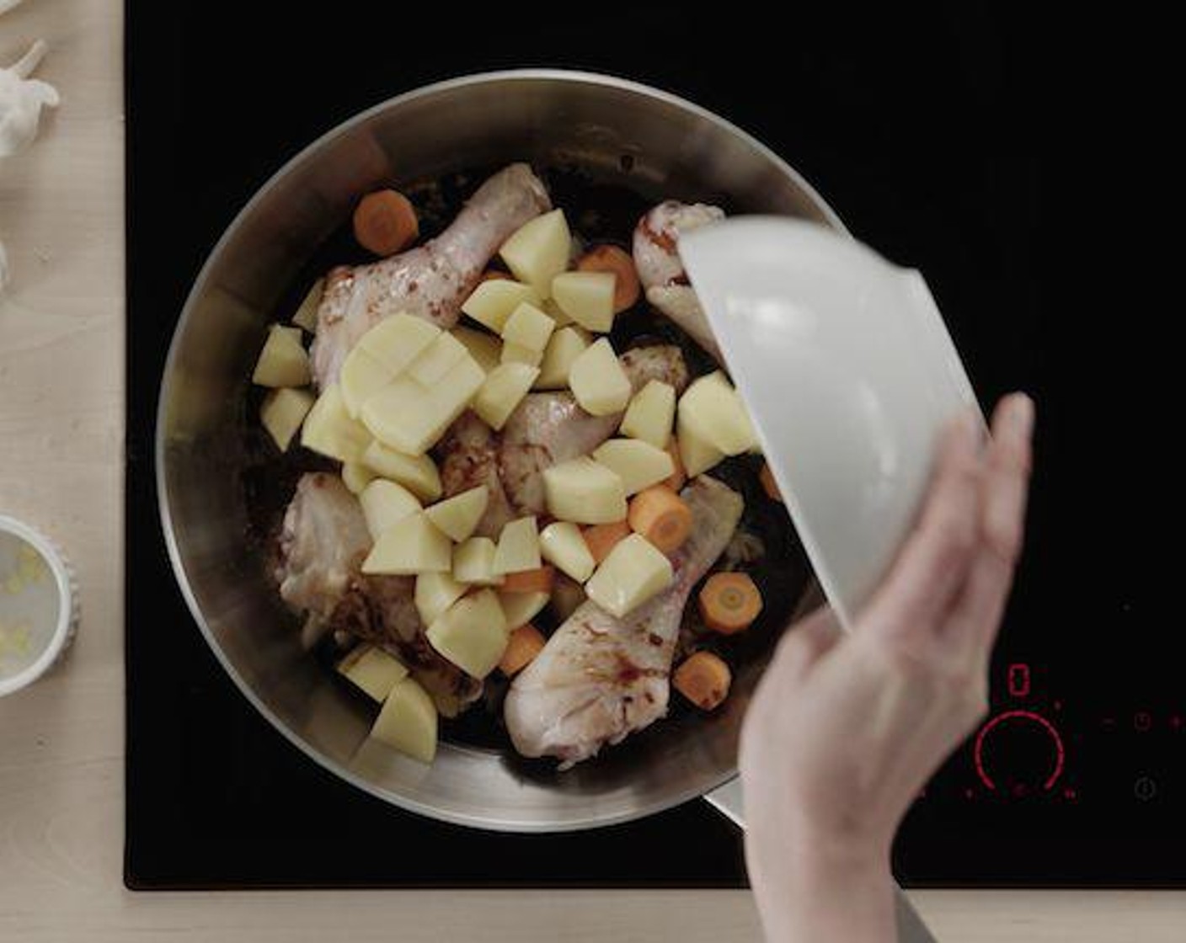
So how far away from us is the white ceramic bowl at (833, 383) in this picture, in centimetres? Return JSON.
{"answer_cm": 62}
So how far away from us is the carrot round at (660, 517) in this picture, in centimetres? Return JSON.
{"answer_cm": 81}
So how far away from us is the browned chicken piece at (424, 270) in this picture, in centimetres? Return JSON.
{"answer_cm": 82}
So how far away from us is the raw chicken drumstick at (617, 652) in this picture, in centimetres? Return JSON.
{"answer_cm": 81}
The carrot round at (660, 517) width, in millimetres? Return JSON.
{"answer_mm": 26}
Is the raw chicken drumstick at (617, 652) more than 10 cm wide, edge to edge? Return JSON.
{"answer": false}
